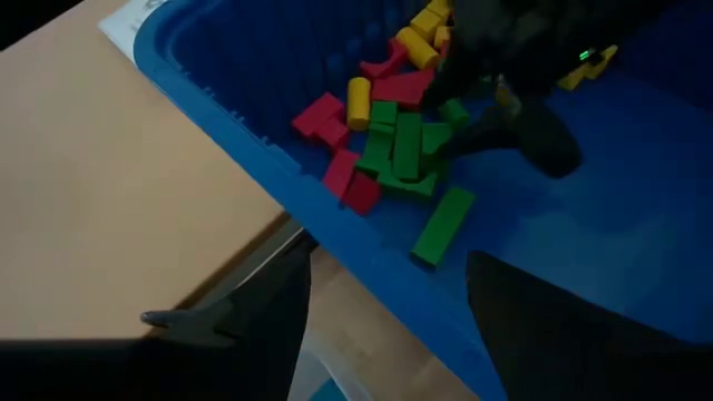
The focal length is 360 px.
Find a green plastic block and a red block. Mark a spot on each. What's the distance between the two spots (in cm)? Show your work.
Green plastic block: pixel (451, 209), depth ≈ 38.0 cm
Red block: pixel (362, 195), depth ≈ 40.6 cm
Difference across the image ≈ 9.5 cm
Depth difference = 40.6 - 38.0 = 2.6 cm
Distance = sqrt(difference across the image^2 + depth difference^2) = sqrt(9.5^2 + 2.6^2) = 9.8 cm
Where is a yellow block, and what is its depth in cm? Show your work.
Pixel: (360, 85)
Edge pixels: (357, 130), (359, 77)
Span in pixels = sqrt((359 - 357)^2 + (130 - 77)^2) = 53 px
True span ≈ 6.8 cm
Depth = focal length * true span / span in pixels = 360 * 6.8 / 53 = 46.2 cm
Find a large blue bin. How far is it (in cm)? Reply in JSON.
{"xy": [603, 230], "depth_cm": 36.8}
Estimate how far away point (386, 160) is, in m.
0.410
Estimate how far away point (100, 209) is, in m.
0.495
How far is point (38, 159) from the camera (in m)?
0.560
